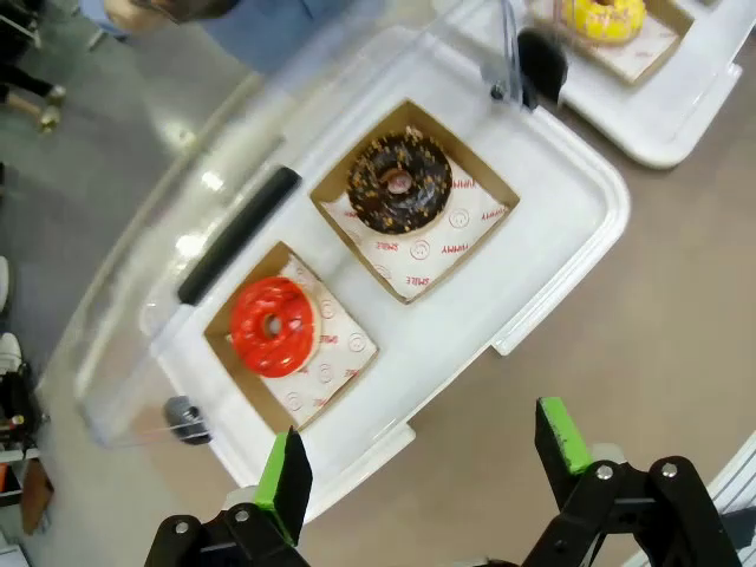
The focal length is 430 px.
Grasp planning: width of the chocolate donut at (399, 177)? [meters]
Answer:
0.090 meters.
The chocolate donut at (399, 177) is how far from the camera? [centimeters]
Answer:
35.7 centimeters.
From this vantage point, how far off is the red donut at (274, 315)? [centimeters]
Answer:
38.4 centimeters.
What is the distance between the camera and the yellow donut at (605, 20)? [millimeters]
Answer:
312 millimeters.
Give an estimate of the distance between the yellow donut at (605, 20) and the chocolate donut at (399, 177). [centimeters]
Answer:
26.3 centimeters.
